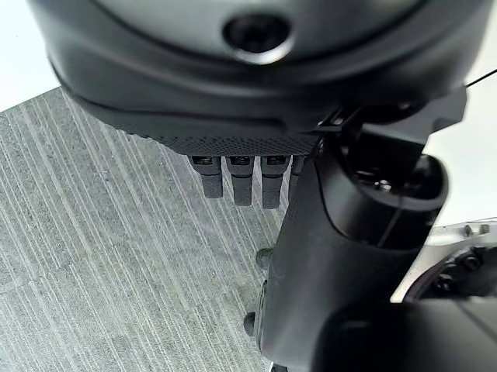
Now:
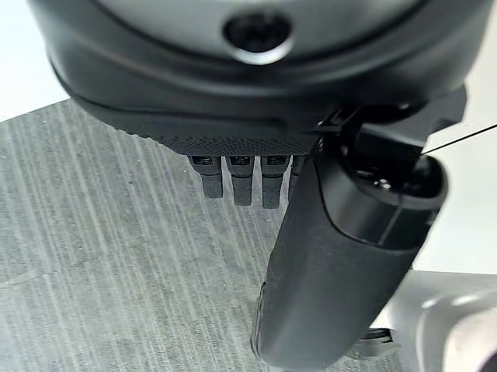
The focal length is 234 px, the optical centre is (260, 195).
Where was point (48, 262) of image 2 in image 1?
[32, 268]
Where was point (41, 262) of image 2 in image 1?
[25, 269]
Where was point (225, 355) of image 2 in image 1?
[221, 339]
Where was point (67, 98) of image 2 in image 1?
[33, 97]
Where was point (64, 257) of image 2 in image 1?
[48, 262]
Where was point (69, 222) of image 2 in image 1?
[48, 226]
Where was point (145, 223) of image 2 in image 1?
[127, 220]
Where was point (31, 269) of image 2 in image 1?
[15, 277]
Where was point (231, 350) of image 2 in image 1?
[225, 334]
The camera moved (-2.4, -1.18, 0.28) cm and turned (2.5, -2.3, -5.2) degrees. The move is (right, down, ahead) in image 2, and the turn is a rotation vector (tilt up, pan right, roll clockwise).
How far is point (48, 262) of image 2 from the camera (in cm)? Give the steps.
Match in image 1: (32, 268)
Lens distortion: small
Without the rotation = (32, 268) rotated by (-2.5, 2.3, 5.2) degrees = (41, 256)
Shift in x = 41 − 48 = -7 px, too small to triangulate
Depth by eye ≈ 57.1 cm
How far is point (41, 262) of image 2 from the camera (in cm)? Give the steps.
Match in image 1: (25, 269)
Lens distortion: small
Without the rotation = (25, 269) rotated by (-2.5, 2.3, 5.2) degrees = (34, 256)
Shift in x = 34 − 41 = -7 px, too small to triangulate
Depth by eye ≈ 57.1 cm
